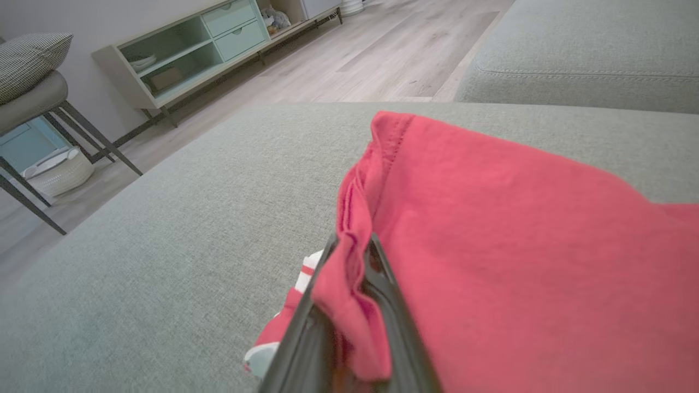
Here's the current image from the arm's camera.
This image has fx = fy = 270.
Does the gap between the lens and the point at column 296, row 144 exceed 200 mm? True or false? True
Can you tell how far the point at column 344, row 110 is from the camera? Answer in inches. 13.7 in
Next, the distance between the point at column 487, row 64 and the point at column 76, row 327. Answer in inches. 23.0 in
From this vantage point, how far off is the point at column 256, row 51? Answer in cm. 194.2 cm
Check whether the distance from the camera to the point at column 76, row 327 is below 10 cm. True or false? False
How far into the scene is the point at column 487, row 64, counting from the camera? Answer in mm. 419 mm
